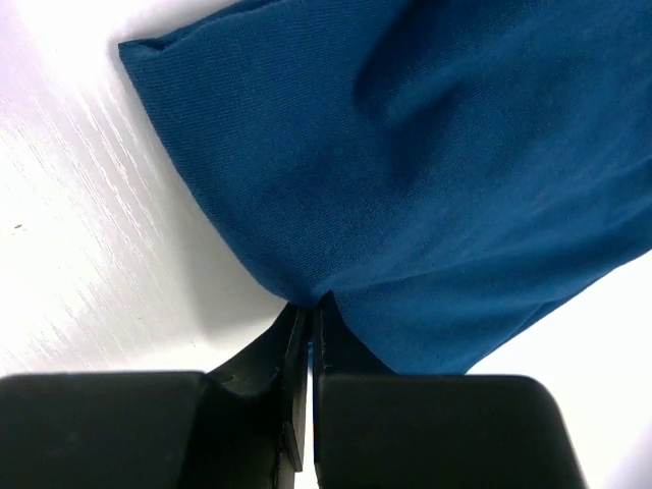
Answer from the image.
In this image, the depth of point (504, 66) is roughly 13.5 centimetres.
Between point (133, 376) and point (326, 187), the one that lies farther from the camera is point (326, 187).
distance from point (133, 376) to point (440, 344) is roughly 17.3 centimetres
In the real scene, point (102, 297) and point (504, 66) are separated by 14.9 centimetres, point to point.
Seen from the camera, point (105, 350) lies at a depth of 12.8 centimetres.
